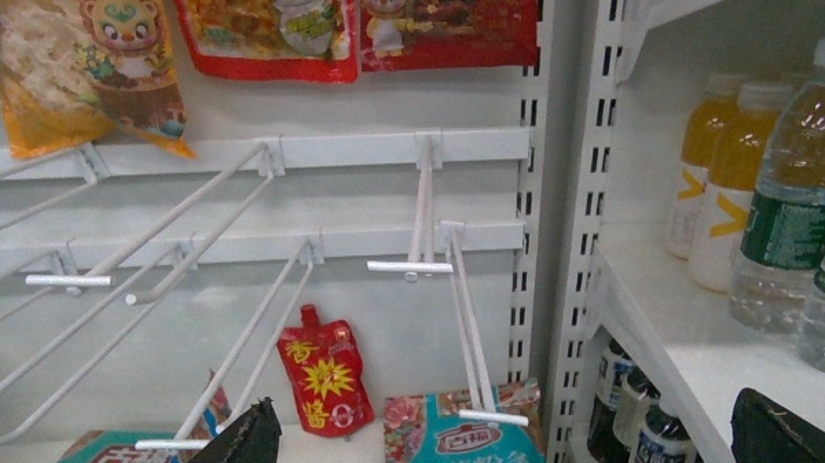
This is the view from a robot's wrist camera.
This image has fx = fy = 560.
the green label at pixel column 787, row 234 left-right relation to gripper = Right.
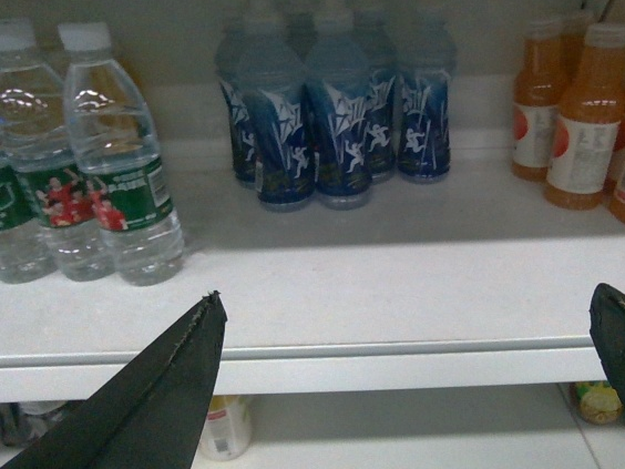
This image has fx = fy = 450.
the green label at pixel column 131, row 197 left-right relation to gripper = Left.
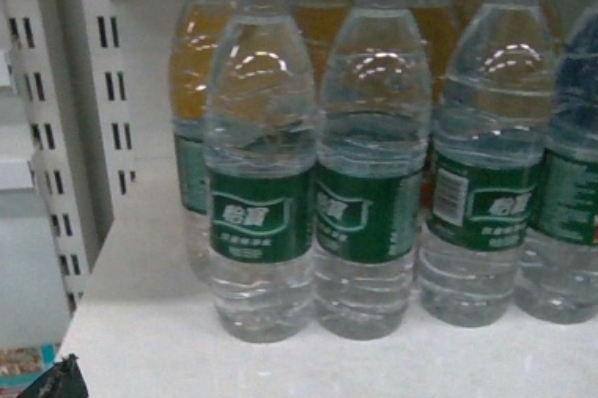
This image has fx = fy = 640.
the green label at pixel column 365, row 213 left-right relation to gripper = Right.
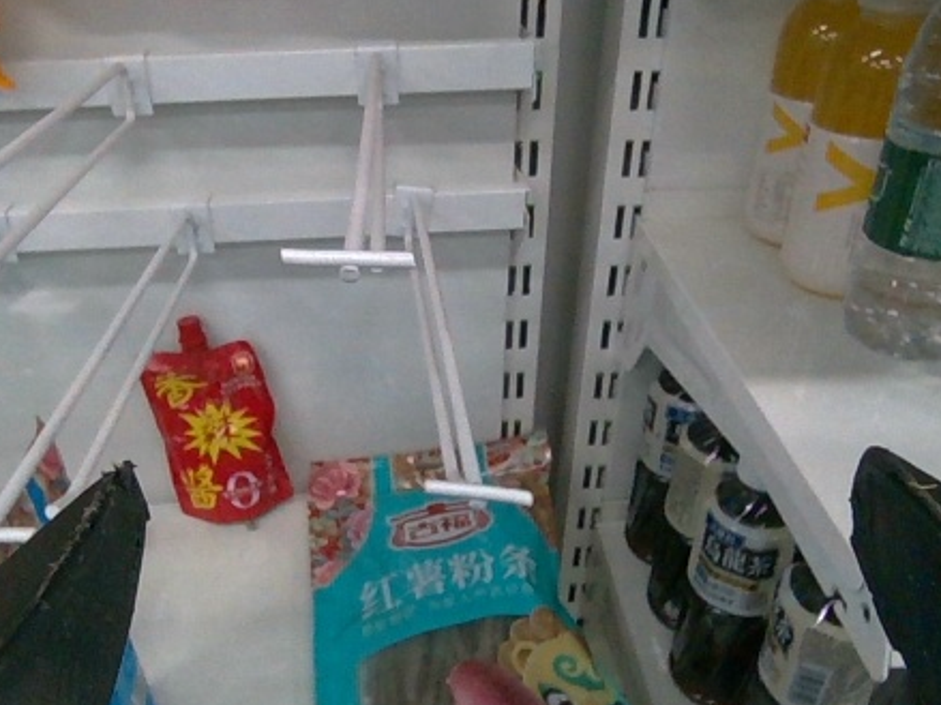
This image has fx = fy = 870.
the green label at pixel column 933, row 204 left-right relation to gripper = Right.
